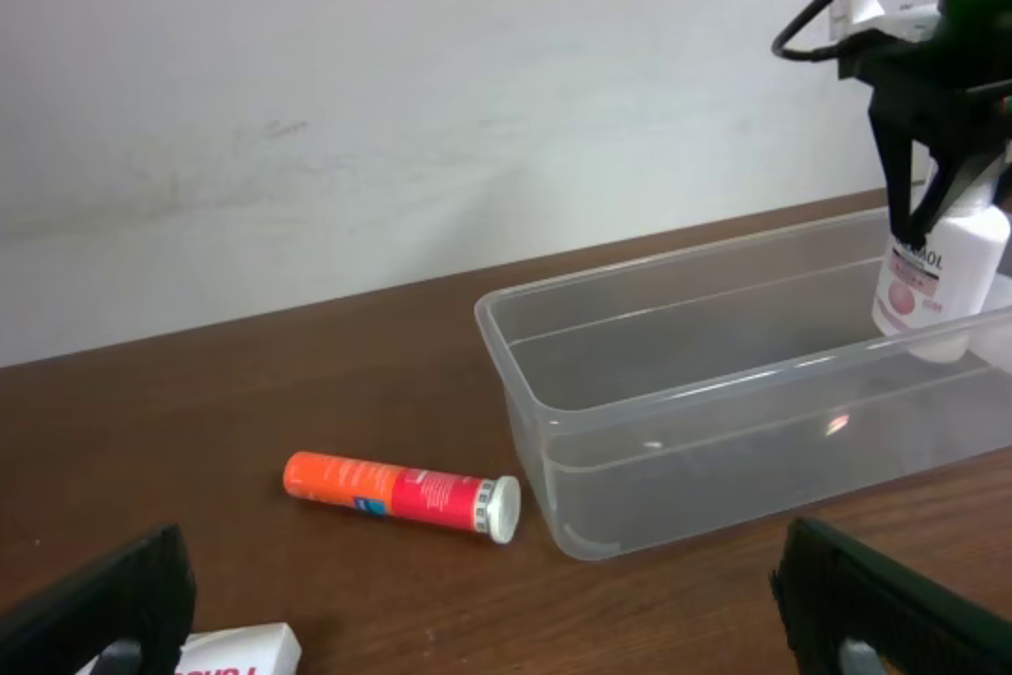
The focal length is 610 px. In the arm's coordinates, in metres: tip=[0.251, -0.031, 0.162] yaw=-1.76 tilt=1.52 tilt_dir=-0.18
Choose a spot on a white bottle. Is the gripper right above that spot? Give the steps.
White bottle: at (939, 282)
Spot straight below the gripper: below the image
Offset right in the image ~ 0.236 m
Offset up in the image ~ 0.237 m
Image right, in the arm's axes = (cos(yaw), sin(yaw)) = (cos(-1.76), sin(-1.76)) = (-0.188, -0.982)
Image up, in the arm's axes = (-sin(yaw), cos(yaw)) = (0.982, -0.188)
Move = offset right * image right + offset up * image up = 0.236 * (-0.188, -0.982) + 0.237 * (0.982, -0.188) = (0.188, -0.276) m
Target = tip + move = (0.251, -0.031) + (0.188, -0.276) = (0.439, -0.307) m
Distance to move = sqrt(0.188**2 + (-0.276)**2) = 0.334 m
Lined up (within 0.02 m)? 0.334 >= 0.02, so no
